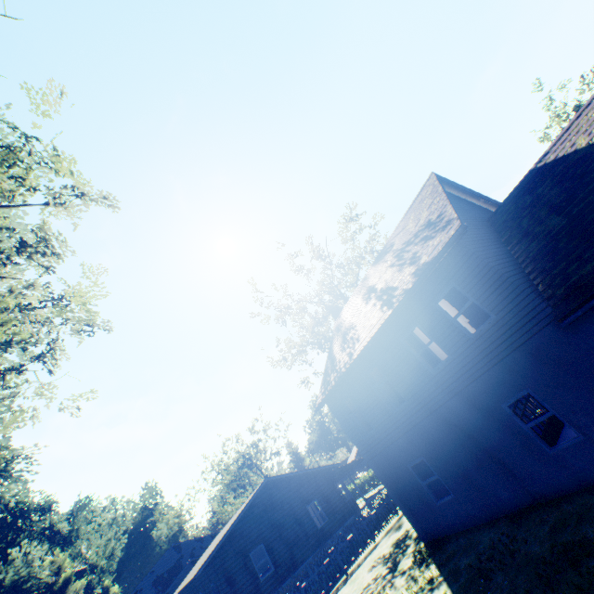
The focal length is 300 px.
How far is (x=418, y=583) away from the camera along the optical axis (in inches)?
380

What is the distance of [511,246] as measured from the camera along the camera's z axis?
34.8 feet

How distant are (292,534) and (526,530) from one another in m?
17.6

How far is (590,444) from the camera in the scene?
769 cm

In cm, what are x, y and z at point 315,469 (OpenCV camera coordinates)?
(147, 1399, 2414)

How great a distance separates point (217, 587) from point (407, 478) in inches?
619

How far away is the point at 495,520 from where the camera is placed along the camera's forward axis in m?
9.80

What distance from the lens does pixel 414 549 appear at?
12352mm

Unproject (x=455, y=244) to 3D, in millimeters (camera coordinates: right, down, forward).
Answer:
(4949, -1640, 9289)

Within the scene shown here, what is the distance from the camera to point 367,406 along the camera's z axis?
13.3 m

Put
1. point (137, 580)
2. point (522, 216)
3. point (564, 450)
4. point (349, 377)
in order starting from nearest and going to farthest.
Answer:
1. point (564, 450)
2. point (522, 216)
3. point (349, 377)
4. point (137, 580)

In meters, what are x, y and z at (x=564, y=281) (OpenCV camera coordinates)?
(7.10, -0.41, 7.88)

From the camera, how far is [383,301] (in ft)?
41.6

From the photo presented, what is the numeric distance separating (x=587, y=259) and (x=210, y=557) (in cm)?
2353

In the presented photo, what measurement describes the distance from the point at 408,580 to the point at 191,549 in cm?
4690

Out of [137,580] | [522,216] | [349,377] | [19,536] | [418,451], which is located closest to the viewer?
[522,216]

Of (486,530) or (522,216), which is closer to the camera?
(486,530)

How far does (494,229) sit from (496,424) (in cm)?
756

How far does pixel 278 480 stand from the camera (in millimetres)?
23062

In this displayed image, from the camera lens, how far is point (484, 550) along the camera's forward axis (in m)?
8.58

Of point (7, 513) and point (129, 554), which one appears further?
point (129, 554)

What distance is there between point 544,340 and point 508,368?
1.31m

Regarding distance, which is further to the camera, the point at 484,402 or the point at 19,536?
the point at 19,536
